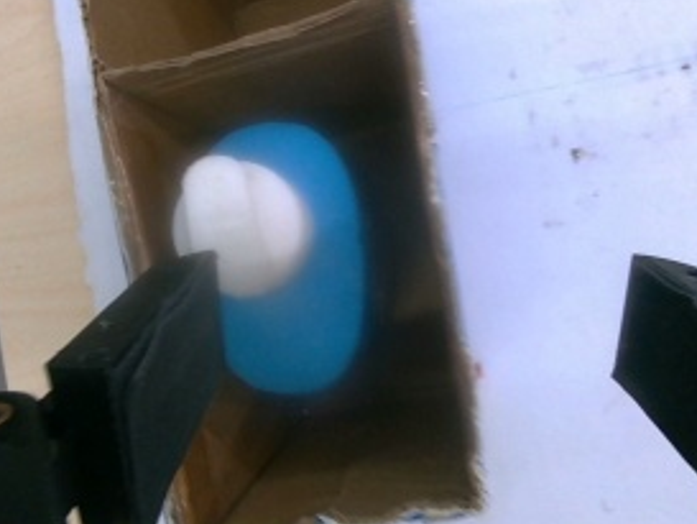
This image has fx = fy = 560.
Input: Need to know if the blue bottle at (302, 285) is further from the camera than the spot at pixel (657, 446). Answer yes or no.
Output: no
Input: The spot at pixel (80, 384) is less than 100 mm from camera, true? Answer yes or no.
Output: yes
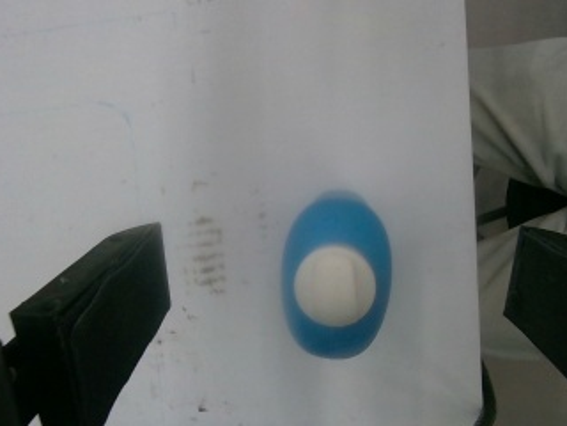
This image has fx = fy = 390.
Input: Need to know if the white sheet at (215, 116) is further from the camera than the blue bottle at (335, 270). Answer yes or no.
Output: yes
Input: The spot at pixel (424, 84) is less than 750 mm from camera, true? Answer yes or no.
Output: yes
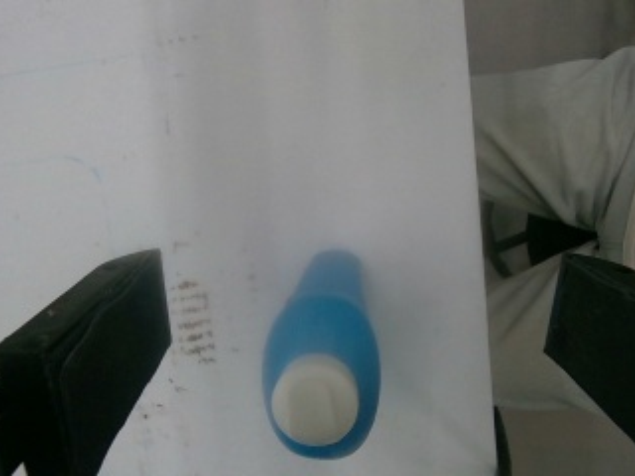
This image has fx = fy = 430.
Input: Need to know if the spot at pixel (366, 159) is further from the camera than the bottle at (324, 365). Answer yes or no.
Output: yes
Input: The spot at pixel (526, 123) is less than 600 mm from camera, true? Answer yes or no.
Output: yes
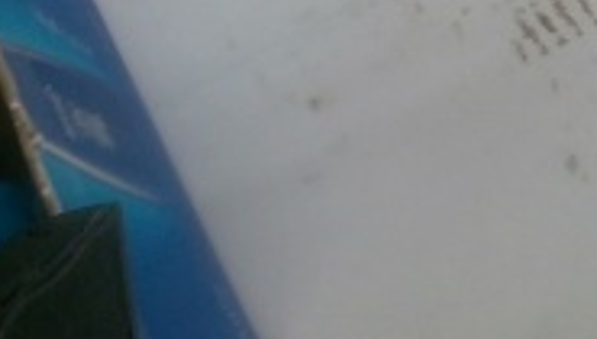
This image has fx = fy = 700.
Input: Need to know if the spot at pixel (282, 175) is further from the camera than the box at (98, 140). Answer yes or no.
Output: yes
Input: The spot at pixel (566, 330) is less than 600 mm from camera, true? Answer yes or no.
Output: yes
